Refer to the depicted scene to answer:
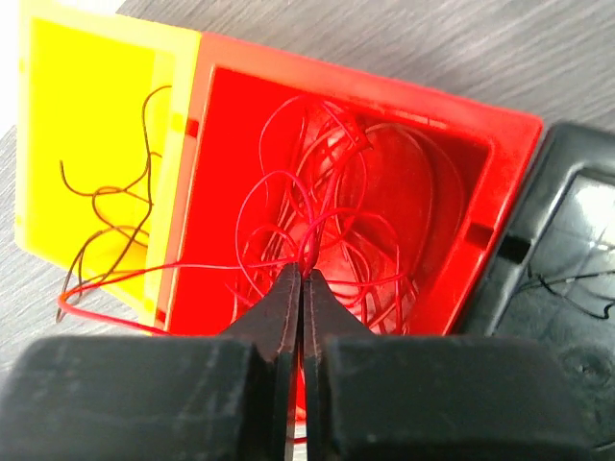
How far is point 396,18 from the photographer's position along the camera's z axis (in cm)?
18.1

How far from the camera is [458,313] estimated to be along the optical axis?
11.7cm

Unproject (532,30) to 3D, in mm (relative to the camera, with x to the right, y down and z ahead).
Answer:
(95, -85, 157)

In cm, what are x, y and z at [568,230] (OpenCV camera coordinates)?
(10.8, 0.0, 15.5)

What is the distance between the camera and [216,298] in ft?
0.66

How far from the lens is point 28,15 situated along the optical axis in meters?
0.18

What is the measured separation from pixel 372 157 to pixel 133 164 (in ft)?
0.56

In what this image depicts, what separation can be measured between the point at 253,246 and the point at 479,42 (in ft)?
0.49

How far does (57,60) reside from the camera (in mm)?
199

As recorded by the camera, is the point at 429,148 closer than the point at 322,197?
Yes

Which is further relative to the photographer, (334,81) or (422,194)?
(422,194)

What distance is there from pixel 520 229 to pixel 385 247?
98 millimetres

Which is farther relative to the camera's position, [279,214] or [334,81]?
[279,214]

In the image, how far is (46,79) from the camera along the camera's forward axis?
0.655ft

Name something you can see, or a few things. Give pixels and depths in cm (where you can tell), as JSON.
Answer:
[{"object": "thin red wire strand", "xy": [247, 204]}, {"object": "red plastic bin", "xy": [365, 83], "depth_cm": 11.3}]

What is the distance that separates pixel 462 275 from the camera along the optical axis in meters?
0.11

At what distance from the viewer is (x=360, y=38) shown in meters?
0.19
